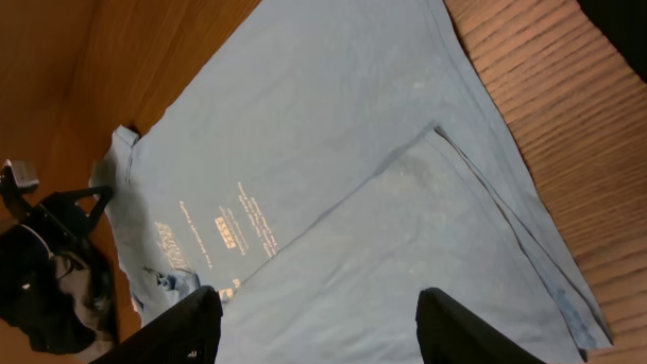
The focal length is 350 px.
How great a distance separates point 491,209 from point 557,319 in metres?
0.085

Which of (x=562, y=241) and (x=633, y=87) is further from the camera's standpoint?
(x=562, y=241)

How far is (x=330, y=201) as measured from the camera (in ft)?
1.046

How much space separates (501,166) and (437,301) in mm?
180

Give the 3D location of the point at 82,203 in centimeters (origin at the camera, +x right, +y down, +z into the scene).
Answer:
(-40.0, 3.5, 56.0)

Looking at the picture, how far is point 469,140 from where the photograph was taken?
0.787 feet

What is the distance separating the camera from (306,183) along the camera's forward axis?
33.1 centimetres

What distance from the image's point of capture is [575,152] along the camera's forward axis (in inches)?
8.32

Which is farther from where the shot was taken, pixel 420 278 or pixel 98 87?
pixel 98 87

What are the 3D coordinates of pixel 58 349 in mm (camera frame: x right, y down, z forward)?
(-472, 300, 604)

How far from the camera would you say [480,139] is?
0.773ft

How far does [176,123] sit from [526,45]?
377mm

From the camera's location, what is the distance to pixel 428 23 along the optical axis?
24.0 cm

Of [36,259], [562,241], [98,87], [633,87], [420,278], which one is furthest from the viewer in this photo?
[98,87]

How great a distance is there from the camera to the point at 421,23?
0.243 meters

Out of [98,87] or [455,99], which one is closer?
[455,99]

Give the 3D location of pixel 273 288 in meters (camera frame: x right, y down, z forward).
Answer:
(-0.056, 0.120, 0.388)

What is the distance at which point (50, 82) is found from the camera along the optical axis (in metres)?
0.551

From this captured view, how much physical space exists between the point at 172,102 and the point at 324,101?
0.759ft

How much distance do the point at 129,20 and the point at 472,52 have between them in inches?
17.04

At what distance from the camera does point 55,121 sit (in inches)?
25.12

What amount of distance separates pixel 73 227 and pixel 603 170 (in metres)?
0.545

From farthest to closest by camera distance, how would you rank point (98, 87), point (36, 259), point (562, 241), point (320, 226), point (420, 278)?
point (98, 87) > point (36, 259) > point (320, 226) > point (420, 278) > point (562, 241)
